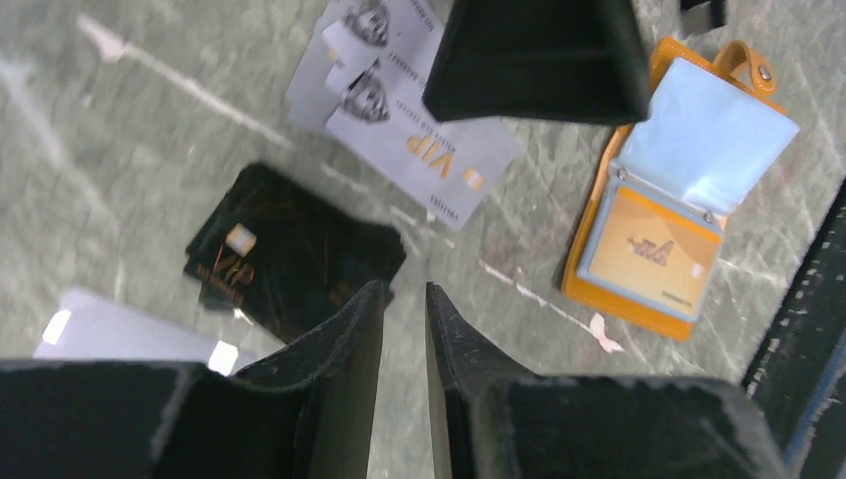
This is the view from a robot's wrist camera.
the orange-tan VIP card at (653, 244) width across (inches): 2.4
estimated depth of the orange-tan VIP card at (653, 244) (inches): 10.0
the orange card holder at (738, 62) depth estimate (inches): 9.7
the orange card holder at (738, 62) → the orange-tan VIP card at (653, 244) length (inches): 4.5
